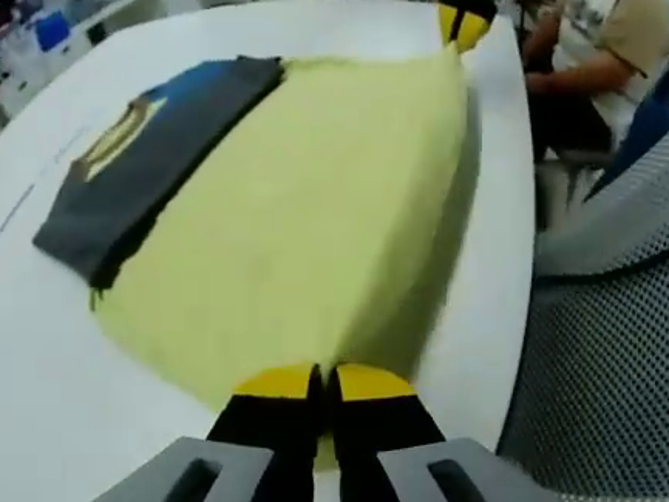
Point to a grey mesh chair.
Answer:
(649, 325)

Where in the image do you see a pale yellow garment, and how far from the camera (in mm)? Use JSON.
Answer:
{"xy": [309, 201], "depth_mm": 221}

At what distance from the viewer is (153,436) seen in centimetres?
14.9

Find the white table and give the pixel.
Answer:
(0, 371)

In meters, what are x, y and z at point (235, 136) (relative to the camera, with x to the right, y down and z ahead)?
(-0.091, -0.105, 0.280)

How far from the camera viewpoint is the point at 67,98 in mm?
474

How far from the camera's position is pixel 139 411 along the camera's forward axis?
157mm

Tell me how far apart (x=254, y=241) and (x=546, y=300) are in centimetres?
19.5

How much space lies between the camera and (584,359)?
13.0 cm

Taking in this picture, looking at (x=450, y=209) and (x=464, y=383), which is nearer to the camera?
(x=464, y=383)

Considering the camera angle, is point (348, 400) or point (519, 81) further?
point (519, 81)

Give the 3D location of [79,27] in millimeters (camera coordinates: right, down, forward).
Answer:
(-1954, -1666, 1469)

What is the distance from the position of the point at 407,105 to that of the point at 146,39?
719 mm

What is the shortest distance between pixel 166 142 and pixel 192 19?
0.567 meters

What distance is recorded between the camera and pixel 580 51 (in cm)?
58.3

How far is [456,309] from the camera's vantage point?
176mm

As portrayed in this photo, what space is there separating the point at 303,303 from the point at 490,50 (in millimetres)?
404

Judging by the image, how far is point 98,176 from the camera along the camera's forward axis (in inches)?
10.90

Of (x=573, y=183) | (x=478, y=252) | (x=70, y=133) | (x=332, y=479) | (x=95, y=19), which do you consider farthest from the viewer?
(x=95, y=19)

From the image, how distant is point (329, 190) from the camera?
222 millimetres
